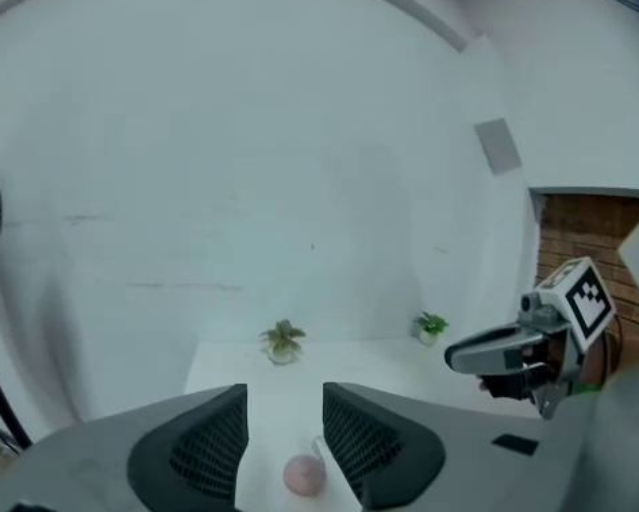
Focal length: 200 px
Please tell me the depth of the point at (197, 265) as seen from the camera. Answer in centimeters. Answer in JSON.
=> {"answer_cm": 39.2}
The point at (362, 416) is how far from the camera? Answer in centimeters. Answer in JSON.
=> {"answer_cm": 6.1}
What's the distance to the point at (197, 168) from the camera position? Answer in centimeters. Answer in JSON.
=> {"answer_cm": 37.8}
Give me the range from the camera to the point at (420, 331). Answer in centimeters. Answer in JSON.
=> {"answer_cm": 62.2}
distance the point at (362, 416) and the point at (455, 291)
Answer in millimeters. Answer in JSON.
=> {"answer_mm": 850}
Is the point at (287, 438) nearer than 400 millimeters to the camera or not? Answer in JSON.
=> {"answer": true}
